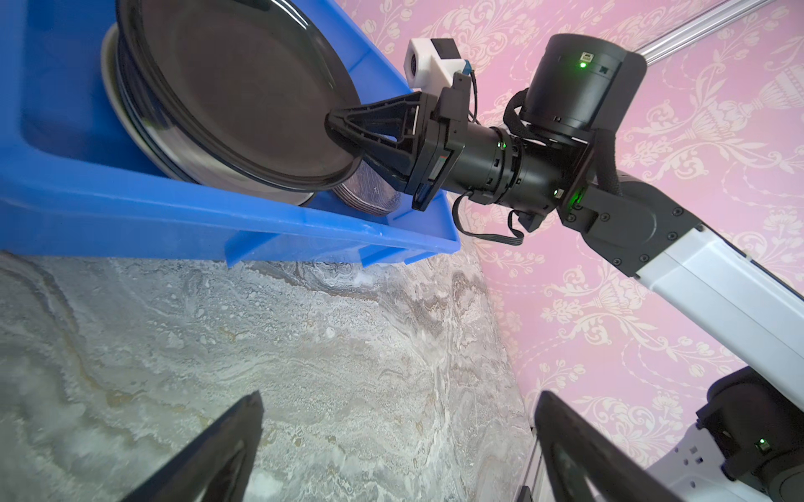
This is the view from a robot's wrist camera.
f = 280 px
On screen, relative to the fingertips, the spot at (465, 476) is lower.
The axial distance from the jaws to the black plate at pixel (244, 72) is 157 mm.
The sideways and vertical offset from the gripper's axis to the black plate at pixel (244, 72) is 104 mm to the left and 101 mm up.
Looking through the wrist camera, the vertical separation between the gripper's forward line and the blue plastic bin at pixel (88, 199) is 61 mm up.
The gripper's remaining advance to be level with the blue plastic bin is 21 mm.
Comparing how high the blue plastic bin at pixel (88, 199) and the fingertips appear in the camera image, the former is higher.
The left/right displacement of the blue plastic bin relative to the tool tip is 96 mm to the left.
